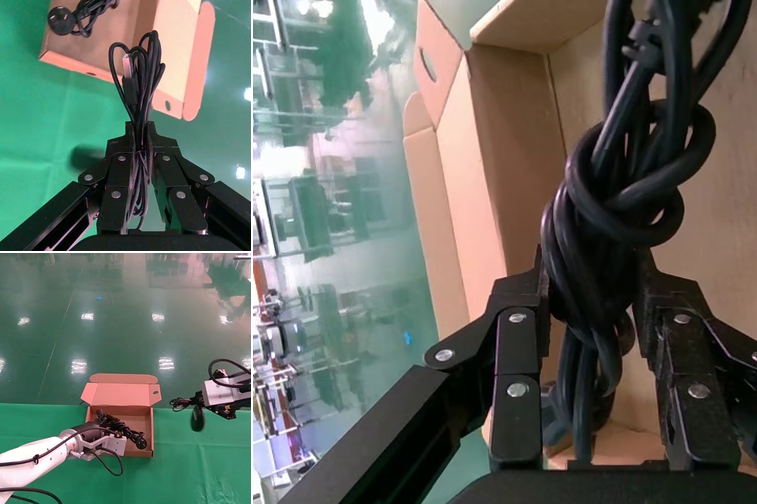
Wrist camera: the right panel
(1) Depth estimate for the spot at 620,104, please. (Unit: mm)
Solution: Around 123 mm.
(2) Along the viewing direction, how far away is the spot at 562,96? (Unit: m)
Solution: About 0.278 m from the camera.
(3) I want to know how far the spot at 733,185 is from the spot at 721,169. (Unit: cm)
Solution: I get 1.0 cm.
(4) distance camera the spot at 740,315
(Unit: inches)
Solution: 8.3 in or so.
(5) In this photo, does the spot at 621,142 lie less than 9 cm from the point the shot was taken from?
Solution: no
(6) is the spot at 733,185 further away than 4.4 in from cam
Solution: yes
